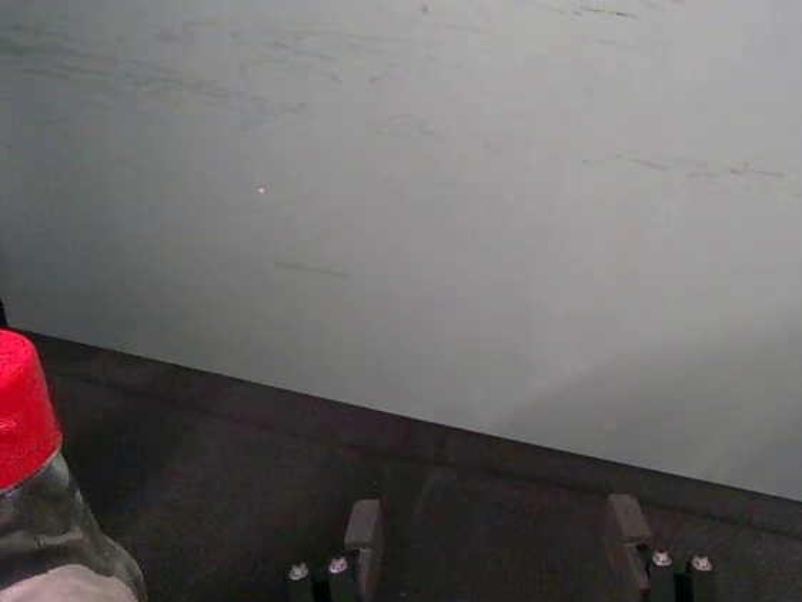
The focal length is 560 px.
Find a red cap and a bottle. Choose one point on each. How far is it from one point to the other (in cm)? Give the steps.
Red cap: pixel (30, 430), depth ≈ 11.1 cm
Bottle: pixel (72, 587), depth ≈ 12.6 cm
Difference in the image plane ≈ 3.9 cm
Depth difference = 12.6 − 11.1 = 1.5 cm
Straight-line distance = √(difference in the image plane² + depth difference²) = √(3.9² + 1.5²) = 4.2 cm
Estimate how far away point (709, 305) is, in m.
0.60
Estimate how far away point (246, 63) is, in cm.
58.7
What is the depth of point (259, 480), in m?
0.32
